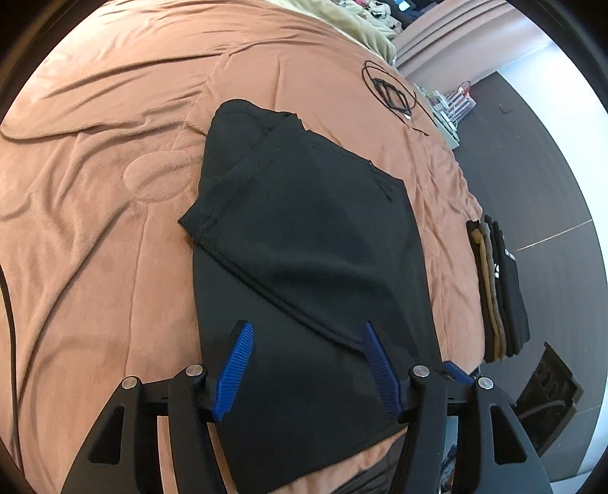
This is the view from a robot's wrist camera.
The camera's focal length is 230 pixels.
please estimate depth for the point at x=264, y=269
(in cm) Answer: 14.4 centimetres
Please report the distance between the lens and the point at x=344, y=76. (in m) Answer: 0.379 metres
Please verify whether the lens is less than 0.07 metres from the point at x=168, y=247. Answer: no
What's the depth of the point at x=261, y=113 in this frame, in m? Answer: 0.179 metres
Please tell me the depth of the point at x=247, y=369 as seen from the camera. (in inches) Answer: 4.9 inches
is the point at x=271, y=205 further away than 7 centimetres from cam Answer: yes
